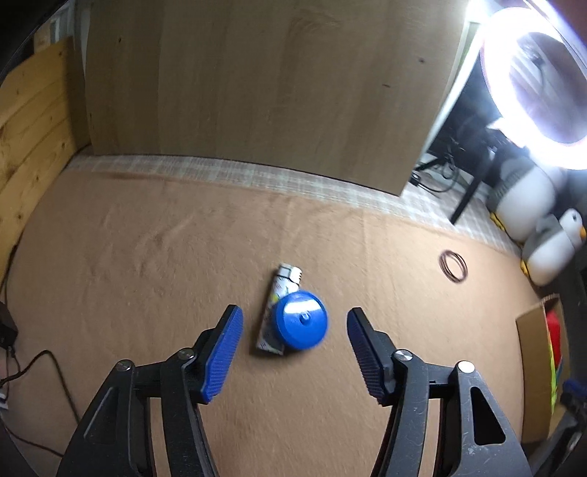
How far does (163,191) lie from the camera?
0.797 feet

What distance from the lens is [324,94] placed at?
222 millimetres

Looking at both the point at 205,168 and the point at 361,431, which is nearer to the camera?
the point at 361,431

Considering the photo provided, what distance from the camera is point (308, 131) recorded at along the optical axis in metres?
0.26

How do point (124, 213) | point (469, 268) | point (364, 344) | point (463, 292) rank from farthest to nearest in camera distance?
point (469, 268), point (463, 292), point (124, 213), point (364, 344)

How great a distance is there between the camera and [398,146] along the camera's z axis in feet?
0.85

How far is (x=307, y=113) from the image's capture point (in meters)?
0.24

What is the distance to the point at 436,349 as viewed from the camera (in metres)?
0.20

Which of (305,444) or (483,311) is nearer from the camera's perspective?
(305,444)

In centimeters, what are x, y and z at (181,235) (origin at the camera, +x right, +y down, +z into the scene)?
(-11.9, -1.5, 21.6)

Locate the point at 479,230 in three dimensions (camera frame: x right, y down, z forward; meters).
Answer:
(0.360, -0.039, 0.332)

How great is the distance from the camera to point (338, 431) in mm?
143

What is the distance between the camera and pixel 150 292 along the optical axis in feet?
0.59

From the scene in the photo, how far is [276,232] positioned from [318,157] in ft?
0.42

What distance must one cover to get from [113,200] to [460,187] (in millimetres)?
646

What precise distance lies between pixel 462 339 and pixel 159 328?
32.7 cm

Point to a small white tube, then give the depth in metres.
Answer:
(279,292), 0.193 metres

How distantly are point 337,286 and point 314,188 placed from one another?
138 millimetres

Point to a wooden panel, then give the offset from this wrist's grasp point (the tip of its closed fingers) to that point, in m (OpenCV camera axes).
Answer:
(256, 84), offset (-0.046, -0.233, 0.084)
